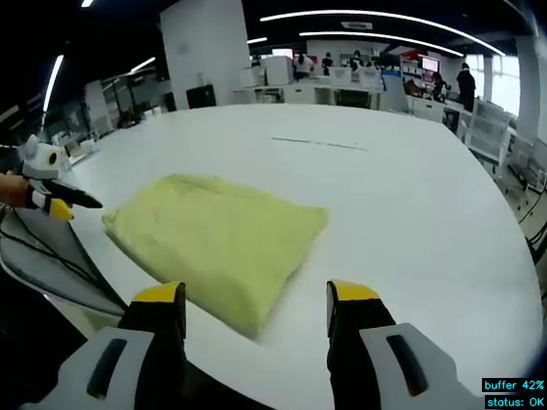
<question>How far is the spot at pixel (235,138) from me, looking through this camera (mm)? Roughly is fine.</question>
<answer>663 mm</answer>
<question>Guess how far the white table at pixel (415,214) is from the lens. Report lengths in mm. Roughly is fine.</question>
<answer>291 mm</answer>
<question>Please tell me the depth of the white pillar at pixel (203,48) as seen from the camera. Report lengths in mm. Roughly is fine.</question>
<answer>2285 mm</answer>
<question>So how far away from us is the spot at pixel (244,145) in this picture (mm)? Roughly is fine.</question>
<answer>597 mm</answer>
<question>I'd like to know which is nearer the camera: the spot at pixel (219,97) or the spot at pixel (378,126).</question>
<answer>the spot at pixel (378,126)</answer>
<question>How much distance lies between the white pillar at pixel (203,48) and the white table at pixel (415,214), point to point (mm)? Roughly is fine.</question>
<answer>3311 mm</answer>
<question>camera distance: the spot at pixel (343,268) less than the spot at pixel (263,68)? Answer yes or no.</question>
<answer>yes</answer>
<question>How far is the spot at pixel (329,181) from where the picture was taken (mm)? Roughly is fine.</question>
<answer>397 mm</answer>
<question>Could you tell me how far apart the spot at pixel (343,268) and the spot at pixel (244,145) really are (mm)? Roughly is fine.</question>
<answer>477 mm</answer>
